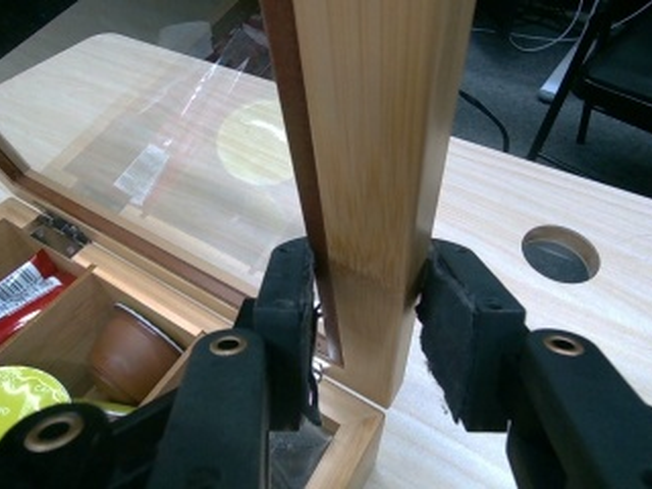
Prompt: Does the gap between the lens and the point at 369,437 exceed 9 centimeters? Answer in JSON.
Response: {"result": true}

Prompt: Does the gap between the lens and the point at 288,88 exceed 2.9 centimeters? Answer in JSON.
Response: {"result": true}

Prompt: Does the gap between the lens and the point at 542,337 exceed 20 centimeters? Answer in JSON.
Response: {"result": false}

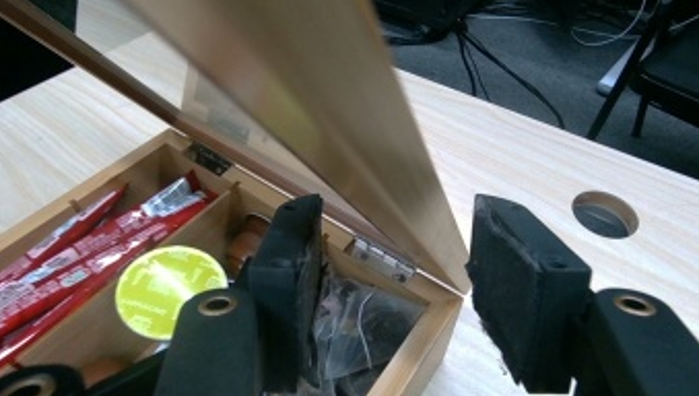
Prompt: Does the gap between the lens and the point at 495,306 exceed 10 centimeters? Answer in JSON.
Response: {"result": false}

Prompt: Does the gap between the lens and the point at 396,324 exceed 30 centimeters? Answer in JSON.
Response: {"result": false}

Prompt: Does the gap between the lens and the point at 1,190 exceed 16 centimeters? Answer in JSON.
Response: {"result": true}

